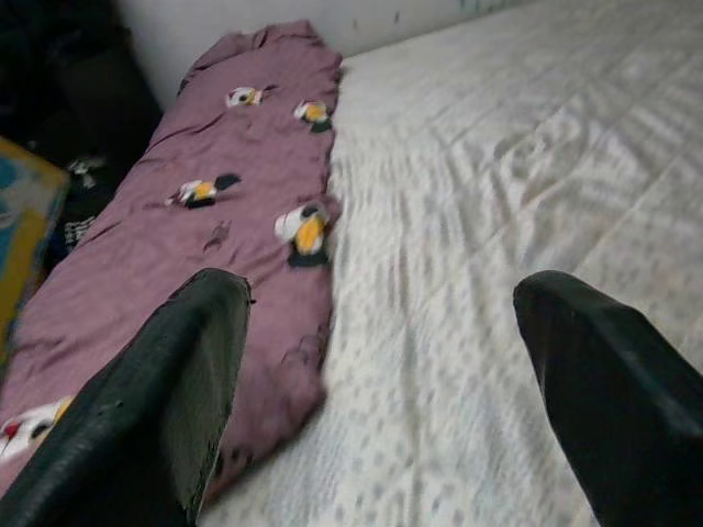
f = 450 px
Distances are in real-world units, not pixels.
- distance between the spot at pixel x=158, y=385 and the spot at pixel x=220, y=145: 95.1 cm
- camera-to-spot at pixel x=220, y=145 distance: 94.2 cm
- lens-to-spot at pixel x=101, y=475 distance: 5.2 cm
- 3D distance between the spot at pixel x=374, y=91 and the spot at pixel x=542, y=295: 100.7 cm
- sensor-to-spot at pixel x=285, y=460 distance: 35.6 cm
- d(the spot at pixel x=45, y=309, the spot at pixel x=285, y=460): 48.8 cm
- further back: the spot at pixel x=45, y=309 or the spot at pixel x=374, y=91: the spot at pixel x=374, y=91
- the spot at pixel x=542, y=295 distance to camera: 9.2 cm
